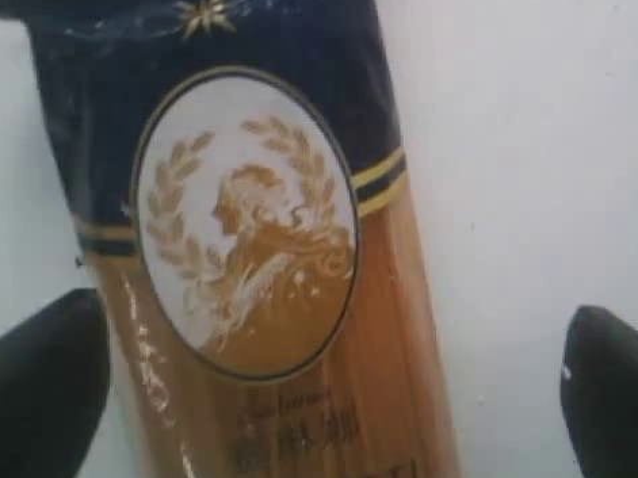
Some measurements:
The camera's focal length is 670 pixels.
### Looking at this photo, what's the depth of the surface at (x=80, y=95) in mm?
143 mm

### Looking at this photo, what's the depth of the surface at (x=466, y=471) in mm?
210 mm

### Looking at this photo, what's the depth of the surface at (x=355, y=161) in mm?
147 mm

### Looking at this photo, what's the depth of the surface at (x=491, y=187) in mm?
192 mm

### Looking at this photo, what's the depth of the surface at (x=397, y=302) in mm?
160 mm

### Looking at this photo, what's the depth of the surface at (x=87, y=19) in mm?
141 mm

